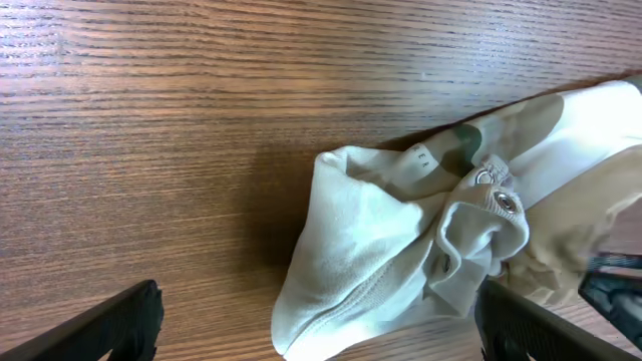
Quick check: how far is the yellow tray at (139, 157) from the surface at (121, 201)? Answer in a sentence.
I can't find the yellow tray in this picture.

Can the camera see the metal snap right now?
yes

